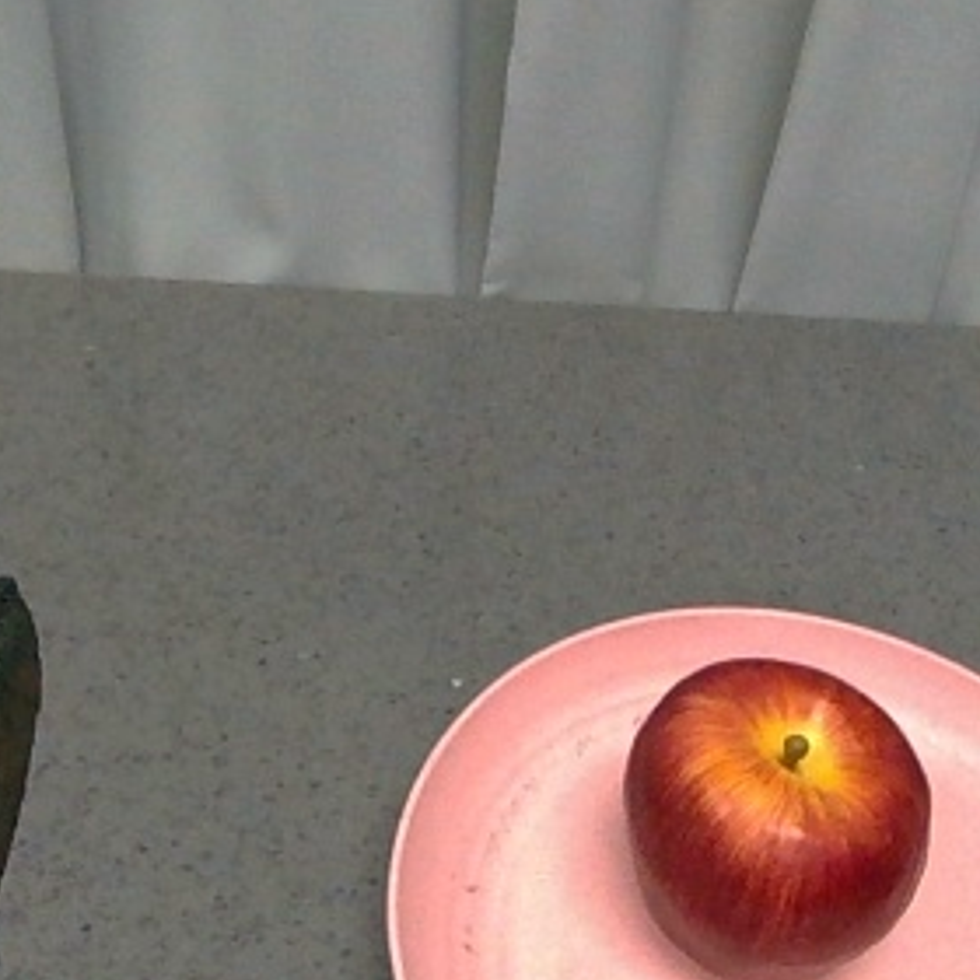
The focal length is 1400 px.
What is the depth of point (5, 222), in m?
0.685
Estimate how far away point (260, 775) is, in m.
0.442
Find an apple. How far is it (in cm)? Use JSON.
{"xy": [778, 792], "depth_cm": 35.4}
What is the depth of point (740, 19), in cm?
62.6
